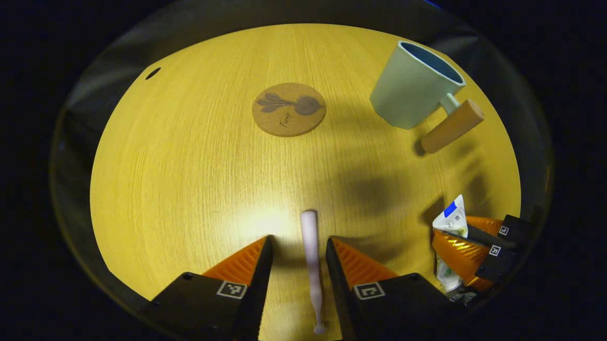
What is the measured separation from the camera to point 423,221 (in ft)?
0.502

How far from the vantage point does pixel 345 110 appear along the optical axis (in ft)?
0.591

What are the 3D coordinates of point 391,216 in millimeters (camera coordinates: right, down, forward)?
(92, 54, 154)

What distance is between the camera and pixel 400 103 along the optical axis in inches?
5.42

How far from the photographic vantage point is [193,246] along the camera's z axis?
0.130 meters

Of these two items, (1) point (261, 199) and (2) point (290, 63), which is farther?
(2) point (290, 63)

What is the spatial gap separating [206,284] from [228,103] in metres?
0.196

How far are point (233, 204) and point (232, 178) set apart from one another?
0.027 metres

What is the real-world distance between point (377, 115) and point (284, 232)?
0.184 meters

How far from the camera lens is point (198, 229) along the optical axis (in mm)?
135

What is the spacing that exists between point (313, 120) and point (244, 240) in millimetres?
151

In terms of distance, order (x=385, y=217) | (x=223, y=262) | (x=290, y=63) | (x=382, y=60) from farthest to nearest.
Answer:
(x=382, y=60) → (x=290, y=63) → (x=385, y=217) → (x=223, y=262)

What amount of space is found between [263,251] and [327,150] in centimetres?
12.0

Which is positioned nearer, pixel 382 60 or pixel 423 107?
pixel 423 107

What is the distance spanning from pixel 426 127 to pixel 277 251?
264 mm

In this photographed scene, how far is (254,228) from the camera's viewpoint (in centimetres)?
14.0

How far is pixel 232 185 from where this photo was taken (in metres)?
0.148

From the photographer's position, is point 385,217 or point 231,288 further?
point 385,217

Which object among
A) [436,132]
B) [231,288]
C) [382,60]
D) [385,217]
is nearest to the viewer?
[231,288]

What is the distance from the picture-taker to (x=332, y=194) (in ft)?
0.502

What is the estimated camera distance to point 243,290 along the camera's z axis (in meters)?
0.062

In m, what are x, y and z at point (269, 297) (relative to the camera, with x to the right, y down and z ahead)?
(-0.035, 0.149, 0.124)

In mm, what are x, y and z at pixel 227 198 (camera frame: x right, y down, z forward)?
(-71, 30, 145)
